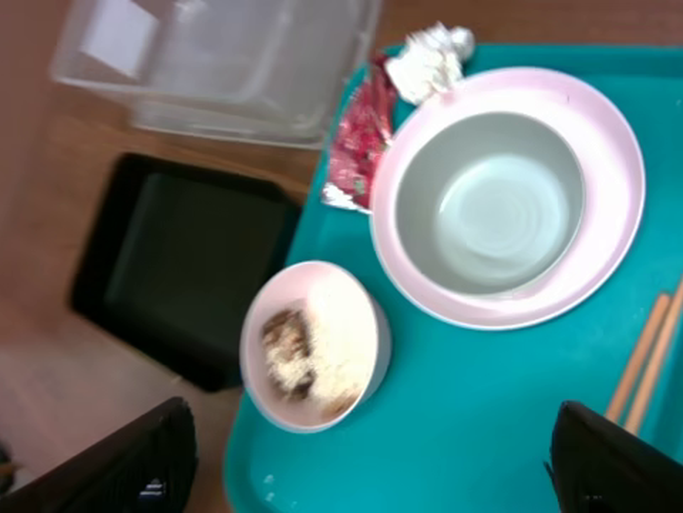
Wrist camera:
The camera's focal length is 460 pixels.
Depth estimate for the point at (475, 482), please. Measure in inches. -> The camera is 11.8 in from the point at (475, 482).
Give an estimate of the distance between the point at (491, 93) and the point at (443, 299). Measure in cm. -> ~15.4 cm
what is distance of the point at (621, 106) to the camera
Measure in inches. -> Roughly 11.7 in from the viewpoint.
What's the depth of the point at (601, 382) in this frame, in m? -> Depth: 0.272 m.
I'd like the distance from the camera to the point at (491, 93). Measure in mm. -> Its depth is about 328 mm.
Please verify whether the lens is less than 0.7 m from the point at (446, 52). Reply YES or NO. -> YES
